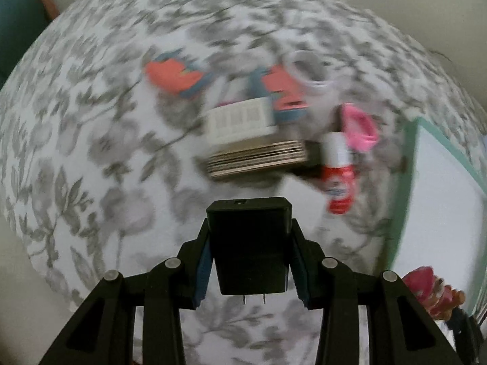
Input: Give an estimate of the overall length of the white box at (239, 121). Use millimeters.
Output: 55
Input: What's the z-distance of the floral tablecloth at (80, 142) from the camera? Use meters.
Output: 0.186
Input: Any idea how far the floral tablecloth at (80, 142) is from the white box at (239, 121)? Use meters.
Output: 0.195
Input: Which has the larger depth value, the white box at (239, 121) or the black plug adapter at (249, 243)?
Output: white box
